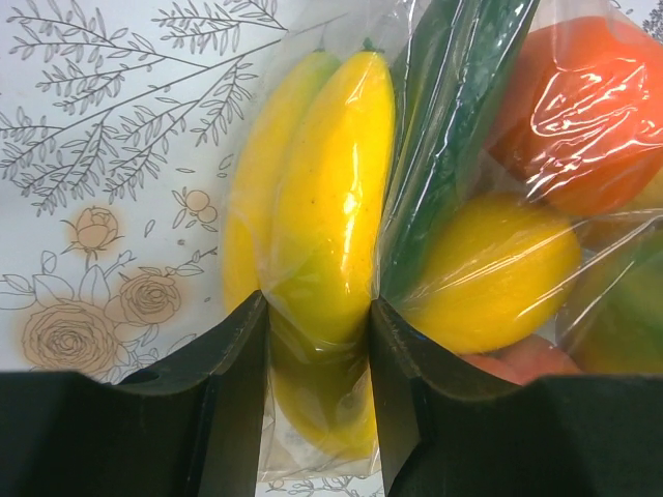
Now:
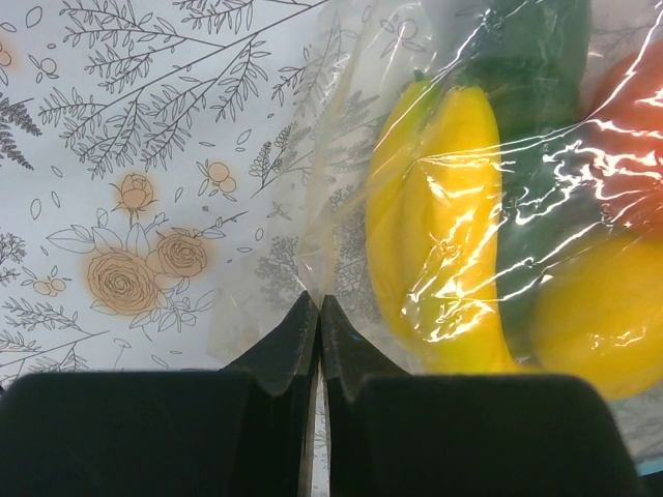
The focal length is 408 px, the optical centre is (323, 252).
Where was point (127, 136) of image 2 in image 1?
[89, 163]
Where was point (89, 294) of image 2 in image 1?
[23, 361]
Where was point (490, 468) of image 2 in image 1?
on the gripper
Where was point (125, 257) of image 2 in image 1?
[77, 308]
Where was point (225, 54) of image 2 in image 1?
[208, 75]
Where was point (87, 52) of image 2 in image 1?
[42, 66]
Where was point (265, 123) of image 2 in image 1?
hidden
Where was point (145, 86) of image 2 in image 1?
[114, 107]
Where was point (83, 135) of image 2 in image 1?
[29, 163]
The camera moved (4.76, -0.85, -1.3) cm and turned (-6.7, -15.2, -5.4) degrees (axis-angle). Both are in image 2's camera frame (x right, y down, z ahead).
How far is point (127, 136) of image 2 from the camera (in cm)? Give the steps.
In image 1: (89, 163)
Lens distortion: small
Corrected for the turn = (89, 163) rotated by (6.7, 15.2, 5.4) degrees = (222, 108)
Parallax in x = 222 - 127 = 95 px
Pixels from centre = 222 - 323 = -101 px
Depth = (focal length × move right - pixels from centre × move ahead) / parallax = (408 × 4.76 - (-101) × (-1.3)) / 95 = (1942.08 - 131.3) / 95 = 1810.78 / 95 = 19.1 cm
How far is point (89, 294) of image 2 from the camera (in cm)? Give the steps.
In image 1: (23, 361)
Lens distortion: small
Corrected for the turn = (23, 361) rotated by (6.7, 15.2, 5.4) degrees = (164, 280)
Parallax in x = 164 - 89 = 75 px
Pixels from centre = 164 - 323 = -159 px
Depth = (focal length × move right - pixels from centre × move ahead) / parallax = (408 × 4.76 - (-159) × (-1.3)) / 75 = (1942.08 - 206.7) / 75 = 1735.38 / 75 = 23.1 cm
